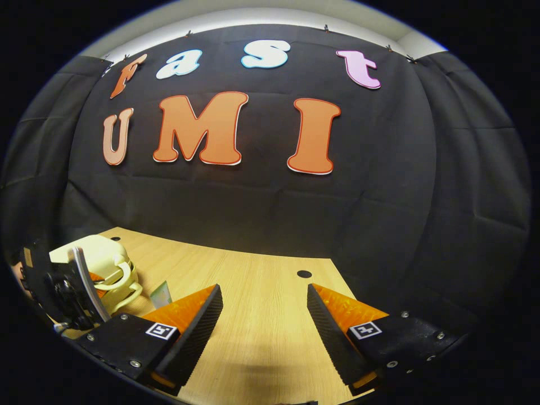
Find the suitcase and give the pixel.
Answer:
(95, 264)

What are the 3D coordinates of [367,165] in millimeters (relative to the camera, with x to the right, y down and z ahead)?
(349, -151, 565)

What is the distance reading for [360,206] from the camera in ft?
1.968

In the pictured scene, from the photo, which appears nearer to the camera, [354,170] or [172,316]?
[172,316]

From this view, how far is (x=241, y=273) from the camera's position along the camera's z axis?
53.5 centimetres

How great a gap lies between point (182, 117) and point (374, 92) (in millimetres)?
750

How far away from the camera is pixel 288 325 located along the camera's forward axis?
0.321 m

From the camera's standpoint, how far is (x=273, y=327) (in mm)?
316

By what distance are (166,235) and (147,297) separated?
15.28 inches

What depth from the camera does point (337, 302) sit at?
0.104 meters

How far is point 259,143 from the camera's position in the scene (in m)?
0.561

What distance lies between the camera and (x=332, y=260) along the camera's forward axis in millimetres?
665

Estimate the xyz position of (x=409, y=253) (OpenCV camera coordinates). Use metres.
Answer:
(0.646, 0.259, 0.610)

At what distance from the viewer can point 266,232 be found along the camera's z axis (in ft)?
2.124

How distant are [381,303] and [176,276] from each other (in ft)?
3.025

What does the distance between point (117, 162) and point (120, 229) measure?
376mm
